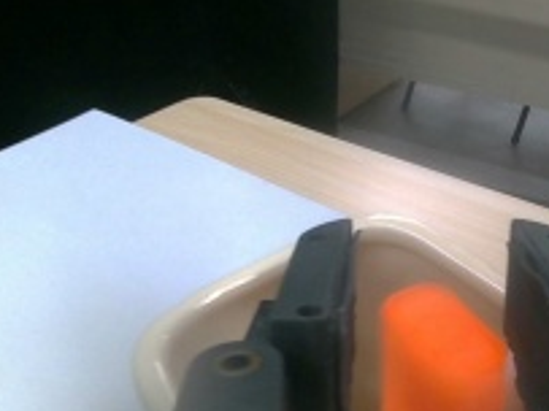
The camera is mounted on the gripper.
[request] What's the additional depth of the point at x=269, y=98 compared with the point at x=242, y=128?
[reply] 85.3 centimetres
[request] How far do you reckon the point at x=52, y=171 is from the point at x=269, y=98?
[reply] 96.2 centimetres
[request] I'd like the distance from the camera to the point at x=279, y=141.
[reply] 47.6 centimetres
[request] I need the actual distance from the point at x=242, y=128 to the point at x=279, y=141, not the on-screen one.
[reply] 4.1 centimetres
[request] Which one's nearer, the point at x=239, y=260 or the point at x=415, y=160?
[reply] The point at x=239, y=260
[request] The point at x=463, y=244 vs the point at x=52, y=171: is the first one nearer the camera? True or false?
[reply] True
